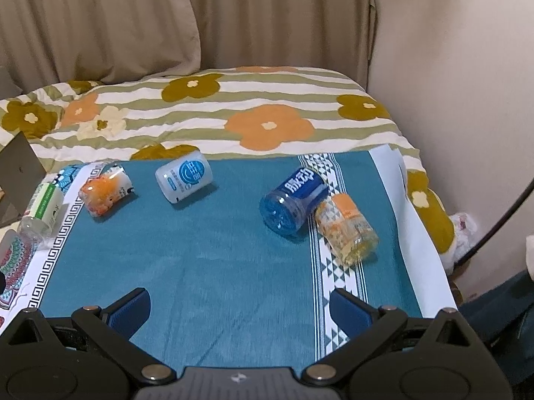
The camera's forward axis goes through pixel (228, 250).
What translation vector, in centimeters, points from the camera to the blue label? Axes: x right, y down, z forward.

[-7.5, -6.9, 41.1]

